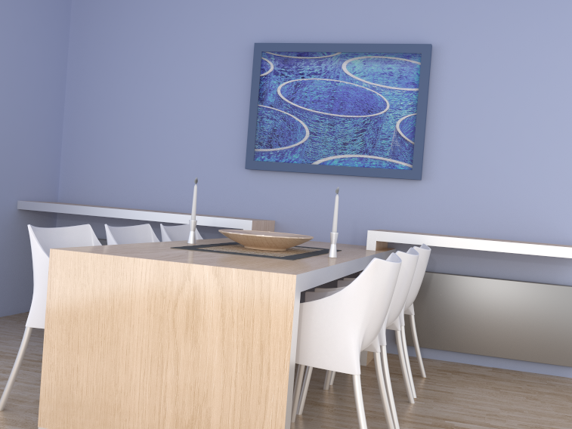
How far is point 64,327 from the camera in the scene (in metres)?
2.60

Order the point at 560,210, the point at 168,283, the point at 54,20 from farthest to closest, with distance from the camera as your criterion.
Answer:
the point at 54,20 → the point at 560,210 → the point at 168,283

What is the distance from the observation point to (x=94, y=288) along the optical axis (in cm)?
257

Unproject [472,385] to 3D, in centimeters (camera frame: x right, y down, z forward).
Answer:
(108, 99, 383)

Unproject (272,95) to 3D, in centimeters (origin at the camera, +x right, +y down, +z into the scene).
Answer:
(-10, -84, 476)

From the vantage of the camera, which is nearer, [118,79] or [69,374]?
[69,374]

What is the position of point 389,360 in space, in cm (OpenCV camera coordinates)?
(67, 95, 433)

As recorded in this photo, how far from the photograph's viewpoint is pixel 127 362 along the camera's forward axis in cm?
252

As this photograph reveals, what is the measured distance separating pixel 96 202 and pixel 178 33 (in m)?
1.44

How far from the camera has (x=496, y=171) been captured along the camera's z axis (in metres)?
4.35

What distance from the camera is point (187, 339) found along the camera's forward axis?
2446 mm

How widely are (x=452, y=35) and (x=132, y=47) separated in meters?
2.40

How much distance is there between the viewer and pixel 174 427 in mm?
2455

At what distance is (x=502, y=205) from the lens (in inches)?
171

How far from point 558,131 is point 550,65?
1.41 ft

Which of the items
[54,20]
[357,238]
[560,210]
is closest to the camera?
[560,210]

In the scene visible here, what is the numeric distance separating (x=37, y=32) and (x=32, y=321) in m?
2.91

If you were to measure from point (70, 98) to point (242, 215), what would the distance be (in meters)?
1.72

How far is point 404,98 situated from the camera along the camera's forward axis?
14.7 feet

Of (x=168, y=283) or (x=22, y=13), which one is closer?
(x=168, y=283)

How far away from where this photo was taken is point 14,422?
2723 millimetres

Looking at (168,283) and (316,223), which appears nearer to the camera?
(168,283)

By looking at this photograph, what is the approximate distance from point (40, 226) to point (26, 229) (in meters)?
0.16
